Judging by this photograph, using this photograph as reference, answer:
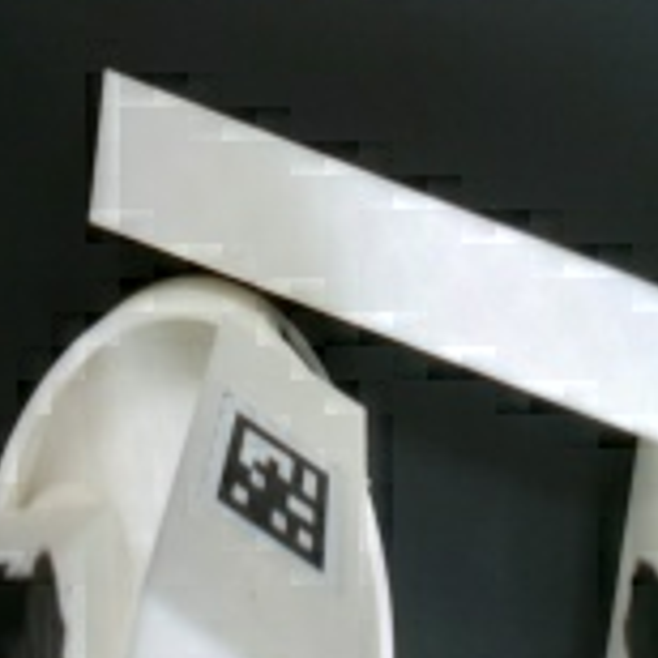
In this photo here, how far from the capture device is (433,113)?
0.621 ft

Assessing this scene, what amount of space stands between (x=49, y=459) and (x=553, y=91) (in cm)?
14.6

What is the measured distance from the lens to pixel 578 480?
0.200m

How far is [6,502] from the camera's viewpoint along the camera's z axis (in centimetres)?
15.2

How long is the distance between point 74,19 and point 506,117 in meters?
0.120

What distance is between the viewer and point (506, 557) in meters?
0.200

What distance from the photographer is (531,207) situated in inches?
7.61

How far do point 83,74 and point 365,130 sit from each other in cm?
7.8

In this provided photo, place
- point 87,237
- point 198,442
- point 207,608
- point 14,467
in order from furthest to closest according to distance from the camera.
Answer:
point 87,237
point 14,467
point 198,442
point 207,608

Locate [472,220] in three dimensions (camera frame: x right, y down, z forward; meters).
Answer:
(0.034, -0.015, 0.161)

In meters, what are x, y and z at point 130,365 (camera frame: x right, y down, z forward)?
(-0.053, 0.005, 0.177)

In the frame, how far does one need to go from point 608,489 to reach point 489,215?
0.057 m

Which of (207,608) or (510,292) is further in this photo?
(510,292)

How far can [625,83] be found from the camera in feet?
0.633

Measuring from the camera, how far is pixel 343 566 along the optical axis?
0.120m

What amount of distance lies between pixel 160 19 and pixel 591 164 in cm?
12.3

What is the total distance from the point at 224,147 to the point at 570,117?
100mm

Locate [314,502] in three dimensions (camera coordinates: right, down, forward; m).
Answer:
(-0.003, 0.018, 0.127)

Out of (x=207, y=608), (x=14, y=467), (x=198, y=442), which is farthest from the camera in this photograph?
(x=14, y=467)

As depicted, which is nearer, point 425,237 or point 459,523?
point 425,237

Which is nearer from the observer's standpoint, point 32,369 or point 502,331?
point 502,331

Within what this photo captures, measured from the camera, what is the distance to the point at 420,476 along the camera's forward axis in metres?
0.196

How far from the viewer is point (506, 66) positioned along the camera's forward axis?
19.0cm
